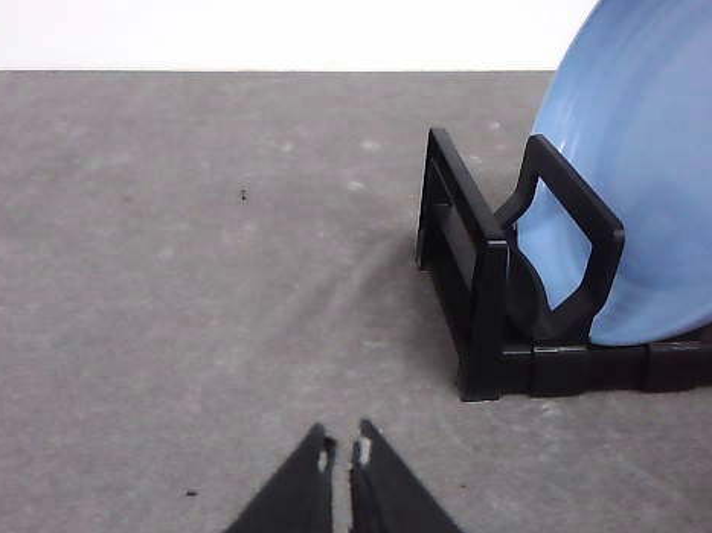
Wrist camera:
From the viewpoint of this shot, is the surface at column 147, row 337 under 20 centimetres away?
no
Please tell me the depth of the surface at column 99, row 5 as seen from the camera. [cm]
approximately 68.0 centimetres
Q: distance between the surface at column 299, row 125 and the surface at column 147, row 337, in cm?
approximately 30.1 centimetres
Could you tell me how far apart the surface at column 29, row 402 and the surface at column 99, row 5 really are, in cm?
approximately 51.2 centimetres
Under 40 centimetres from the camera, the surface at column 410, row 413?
yes
